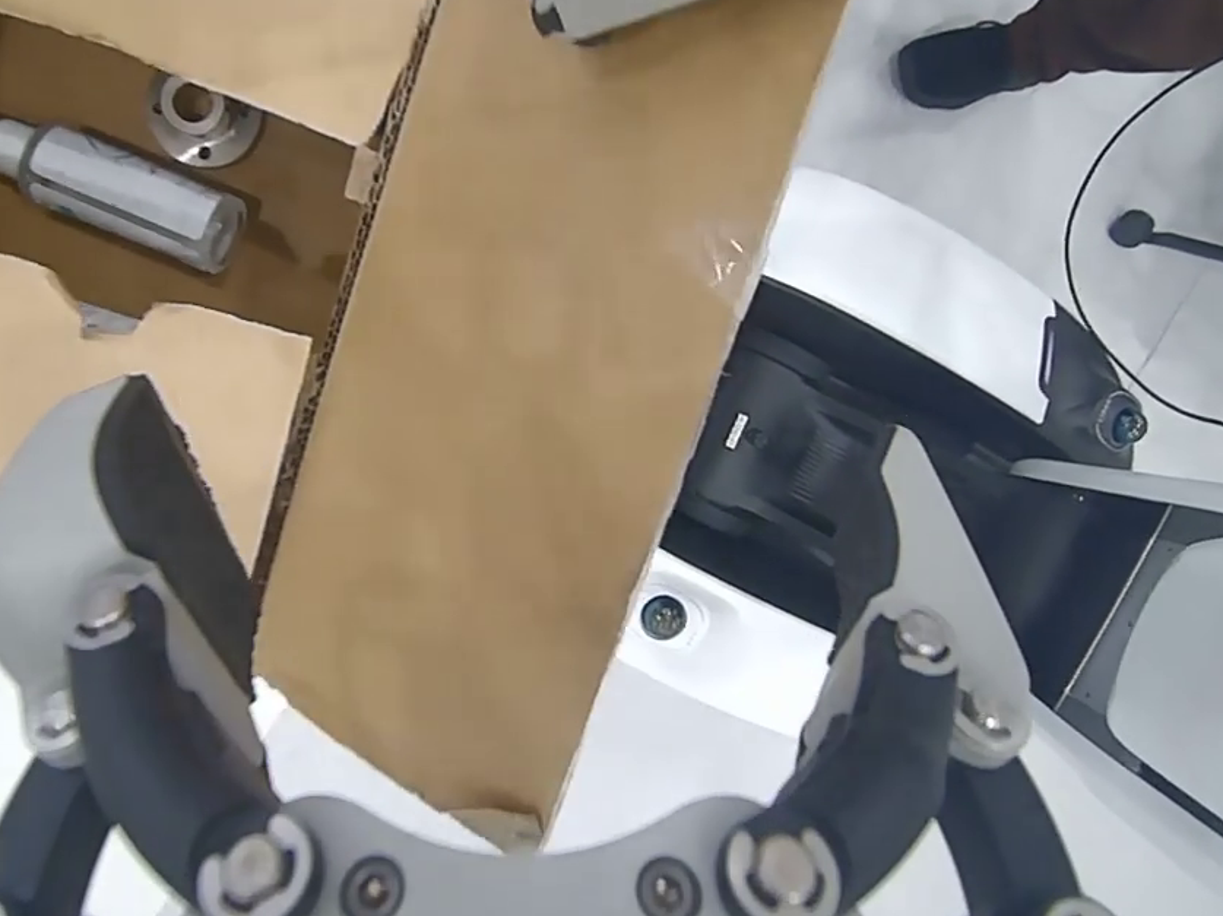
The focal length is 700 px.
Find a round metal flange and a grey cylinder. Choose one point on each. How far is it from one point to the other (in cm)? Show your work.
Round metal flange: pixel (197, 110), depth ~ 34.1 cm
Grey cylinder: pixel (88, 184), depth ~ 30.1 cm
Gap in the image plane ~ 5.7 cm
Depth gap = 34.1 - 30.1 = 4.0 cm
Total distance = sqrt(gap in the image plane**2 + depth gap**2) = sqrt(5.7**2 + 4.0**2) = 7.0 cm
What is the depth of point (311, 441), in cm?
22.9
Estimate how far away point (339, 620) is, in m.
0.223
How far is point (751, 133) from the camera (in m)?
0.171
